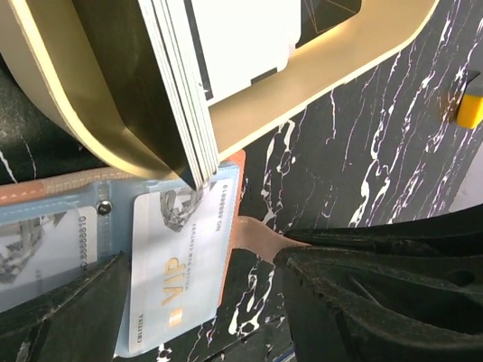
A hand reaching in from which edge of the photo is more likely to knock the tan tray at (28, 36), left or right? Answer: left
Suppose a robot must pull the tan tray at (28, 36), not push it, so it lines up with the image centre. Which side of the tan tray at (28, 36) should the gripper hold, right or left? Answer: right
